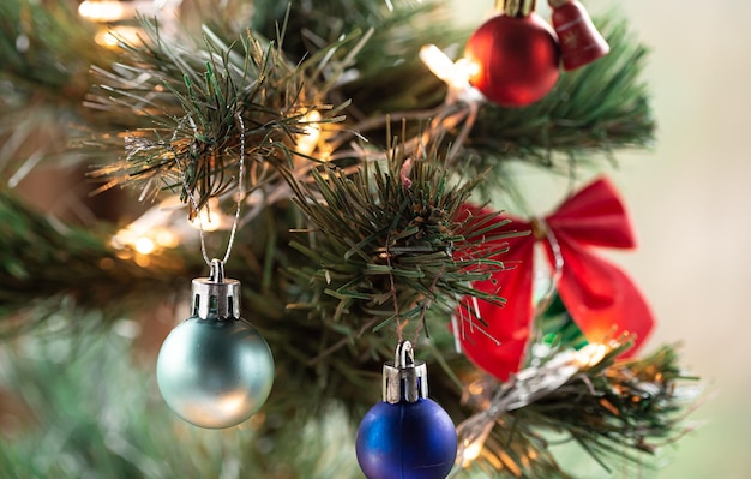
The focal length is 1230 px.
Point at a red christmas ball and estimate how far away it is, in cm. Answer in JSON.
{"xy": [514, 59], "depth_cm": 35.9}
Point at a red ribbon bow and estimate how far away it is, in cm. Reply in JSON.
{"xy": [575, 285], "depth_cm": 41.2}
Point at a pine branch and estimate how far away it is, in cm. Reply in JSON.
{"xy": [205, 114], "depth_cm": 31.5}
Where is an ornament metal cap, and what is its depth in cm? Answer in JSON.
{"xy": [404, 376], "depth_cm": 32.1}
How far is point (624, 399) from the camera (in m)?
0.39
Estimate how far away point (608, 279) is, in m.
0.41
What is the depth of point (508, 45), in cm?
35.9
